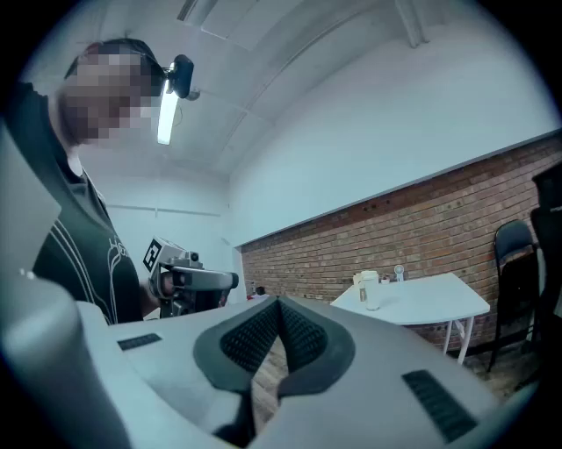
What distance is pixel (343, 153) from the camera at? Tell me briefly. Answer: 39.8 in from the camera.
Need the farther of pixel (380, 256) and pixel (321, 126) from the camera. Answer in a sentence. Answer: Pixel (321, 126) is farther.
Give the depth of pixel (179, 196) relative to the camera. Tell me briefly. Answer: About 79.7 in from the camera.
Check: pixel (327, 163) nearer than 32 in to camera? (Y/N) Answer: N.
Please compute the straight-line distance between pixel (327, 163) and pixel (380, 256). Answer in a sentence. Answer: I'd say 36.7 in.
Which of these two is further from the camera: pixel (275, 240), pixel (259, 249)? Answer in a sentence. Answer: Pixel (259, 249) is further.
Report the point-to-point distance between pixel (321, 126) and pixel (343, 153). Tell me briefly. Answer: roughly 18.0 in
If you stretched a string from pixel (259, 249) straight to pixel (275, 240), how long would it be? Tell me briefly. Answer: About 16.6 in.
